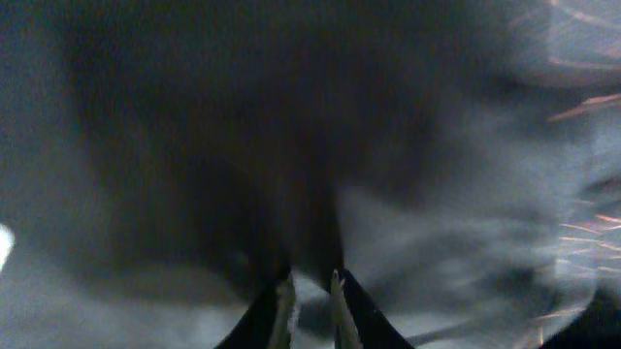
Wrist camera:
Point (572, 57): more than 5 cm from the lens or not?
Yes.
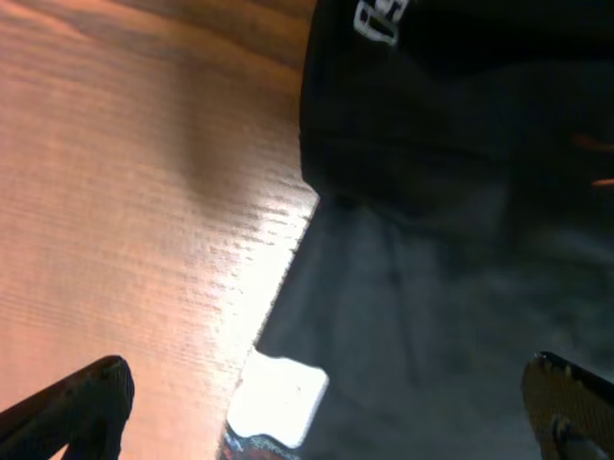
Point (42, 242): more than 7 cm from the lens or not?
Yes.
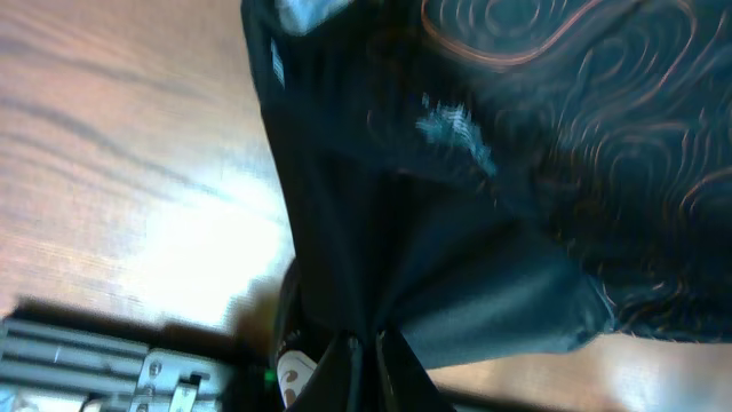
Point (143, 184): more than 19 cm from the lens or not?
Yes.
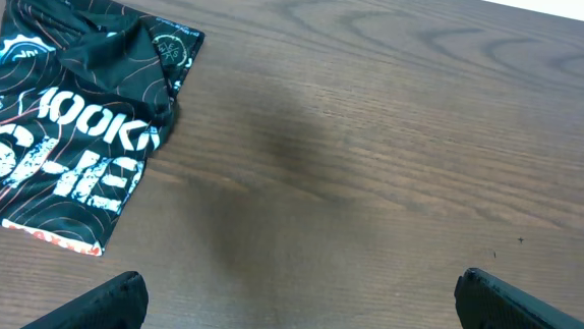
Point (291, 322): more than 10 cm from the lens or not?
Yes.
